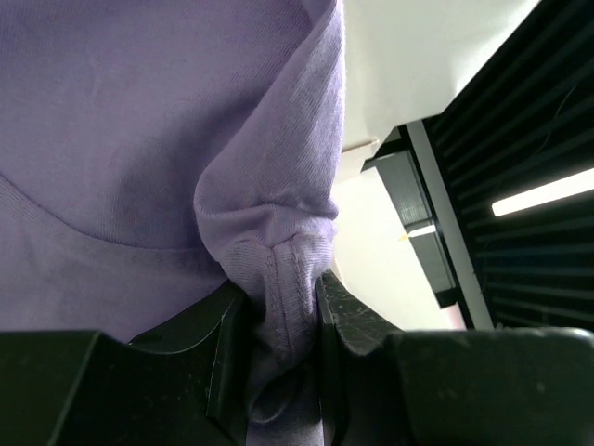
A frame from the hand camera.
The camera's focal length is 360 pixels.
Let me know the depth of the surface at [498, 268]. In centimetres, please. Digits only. 350.8
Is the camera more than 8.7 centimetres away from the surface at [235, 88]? yes
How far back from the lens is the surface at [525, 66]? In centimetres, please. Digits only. 239.0
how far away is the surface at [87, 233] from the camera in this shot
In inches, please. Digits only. 5.8
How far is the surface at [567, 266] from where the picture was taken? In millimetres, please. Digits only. 2631
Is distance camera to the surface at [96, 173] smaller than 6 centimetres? no
